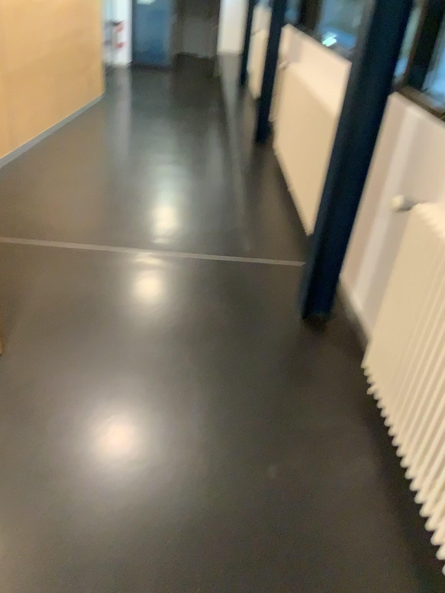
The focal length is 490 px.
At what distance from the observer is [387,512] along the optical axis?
1642 mm

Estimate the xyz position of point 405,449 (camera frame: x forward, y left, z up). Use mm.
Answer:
(1615, -603, -522)

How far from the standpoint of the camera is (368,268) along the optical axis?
2.30 metres

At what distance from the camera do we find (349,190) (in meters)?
2.25

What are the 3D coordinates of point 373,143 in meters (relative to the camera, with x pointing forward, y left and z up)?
(2.26, -0.70, 0.67)

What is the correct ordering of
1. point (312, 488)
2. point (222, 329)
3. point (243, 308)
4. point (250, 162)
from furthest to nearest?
1. point (250, 162)
2. point (243, 308)
3. point (222, 329)
4. point (312, 488)

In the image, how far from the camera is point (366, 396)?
2.08 m

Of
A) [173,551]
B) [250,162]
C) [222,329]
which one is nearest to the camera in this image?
[173,551]

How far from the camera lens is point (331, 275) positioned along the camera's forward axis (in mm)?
2496

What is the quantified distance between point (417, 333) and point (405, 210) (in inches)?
21.3

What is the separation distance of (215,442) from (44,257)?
1636mm

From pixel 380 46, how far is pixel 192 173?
9.16ft

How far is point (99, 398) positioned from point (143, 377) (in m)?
0.21

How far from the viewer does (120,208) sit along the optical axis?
144 inches

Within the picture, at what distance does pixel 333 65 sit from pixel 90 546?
3.02 meters

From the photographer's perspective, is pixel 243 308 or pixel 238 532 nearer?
pixel 238 532

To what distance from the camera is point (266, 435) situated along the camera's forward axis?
1875 mm

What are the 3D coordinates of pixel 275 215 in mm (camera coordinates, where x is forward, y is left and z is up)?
(3682, -405, 559)

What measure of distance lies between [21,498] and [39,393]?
0.46 meters

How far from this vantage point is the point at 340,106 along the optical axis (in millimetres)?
2051

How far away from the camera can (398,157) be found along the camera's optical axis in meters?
2.05

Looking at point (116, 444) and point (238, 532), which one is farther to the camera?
point (116, 444)

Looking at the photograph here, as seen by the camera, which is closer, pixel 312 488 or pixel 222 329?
pixel 312 488
